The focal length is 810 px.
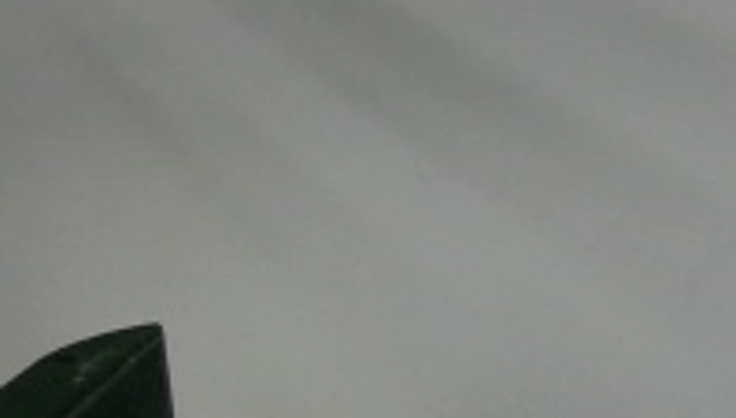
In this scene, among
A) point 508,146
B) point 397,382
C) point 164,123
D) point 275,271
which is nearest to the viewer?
point 397,382

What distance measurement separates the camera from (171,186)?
23.2 centimetres

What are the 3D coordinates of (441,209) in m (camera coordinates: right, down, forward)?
(0.020, 0.000, 0.211)

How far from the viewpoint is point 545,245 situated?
7.67 inches

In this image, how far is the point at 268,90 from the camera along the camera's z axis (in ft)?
0.871

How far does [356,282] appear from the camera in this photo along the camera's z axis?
0.636ft

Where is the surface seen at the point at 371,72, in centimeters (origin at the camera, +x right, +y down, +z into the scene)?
(0.2, -4.3, 26.8)

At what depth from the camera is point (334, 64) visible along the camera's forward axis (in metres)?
0.275

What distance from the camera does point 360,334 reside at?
18.1 cm

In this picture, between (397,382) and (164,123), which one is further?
(164,123)

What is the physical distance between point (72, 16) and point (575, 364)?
0.779 ft

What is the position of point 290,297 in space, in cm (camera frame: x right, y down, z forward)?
(-1.8, 2.1, 19.3)

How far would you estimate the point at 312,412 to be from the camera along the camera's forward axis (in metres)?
0.166

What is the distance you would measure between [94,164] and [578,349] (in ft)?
0.494

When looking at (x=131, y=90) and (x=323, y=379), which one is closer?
(x=323, y=379)

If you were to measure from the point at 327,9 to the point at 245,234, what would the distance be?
121 millimetres

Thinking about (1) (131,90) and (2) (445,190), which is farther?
(1) (131,90)

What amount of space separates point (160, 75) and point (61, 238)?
0.259 ft

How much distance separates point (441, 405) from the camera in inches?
6.40

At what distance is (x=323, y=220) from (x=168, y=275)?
0.041 metres

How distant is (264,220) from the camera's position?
0.710ft

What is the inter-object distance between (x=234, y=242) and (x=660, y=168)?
0.375ft

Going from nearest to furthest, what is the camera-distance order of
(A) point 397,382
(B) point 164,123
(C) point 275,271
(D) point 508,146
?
(A) point 397,382 < (C) point 275,271 < (D) point 508,146 < (B) point 164,123
